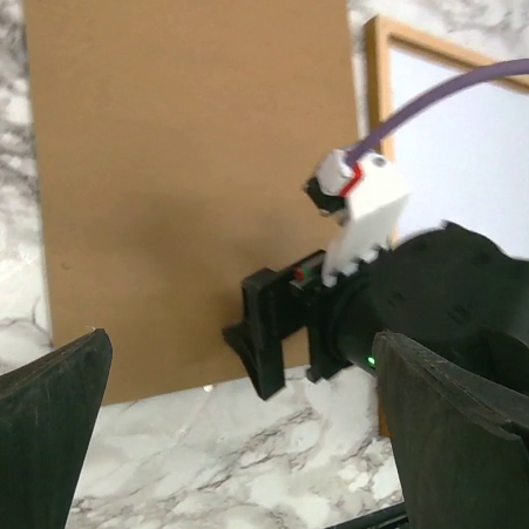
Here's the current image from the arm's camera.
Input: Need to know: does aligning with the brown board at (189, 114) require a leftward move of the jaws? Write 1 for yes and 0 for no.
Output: 1
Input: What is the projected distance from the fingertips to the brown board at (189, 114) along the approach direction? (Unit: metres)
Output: 0.273 m from the fingertips.
